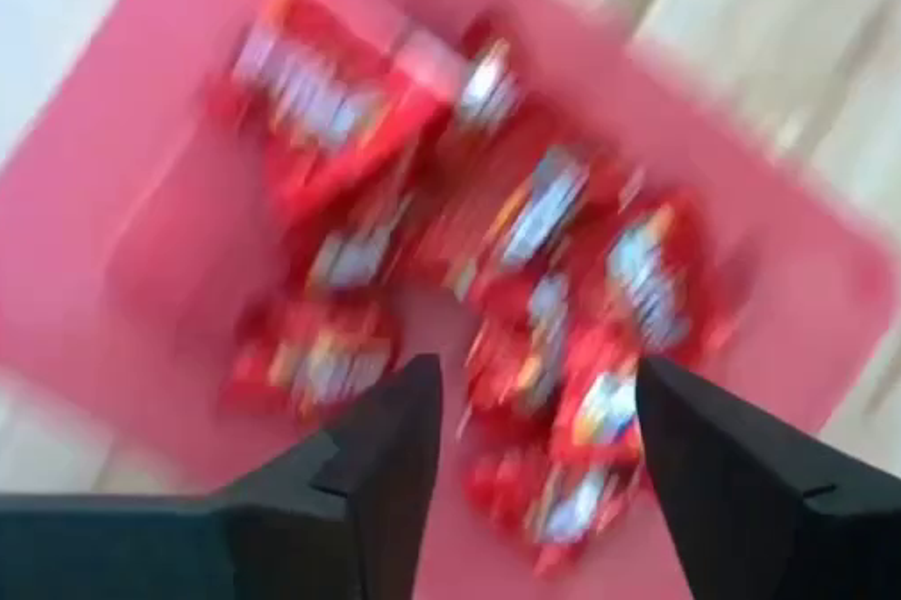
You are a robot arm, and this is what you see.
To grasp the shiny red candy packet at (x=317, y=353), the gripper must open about 57 mm.
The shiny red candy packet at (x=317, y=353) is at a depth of 203 mm.
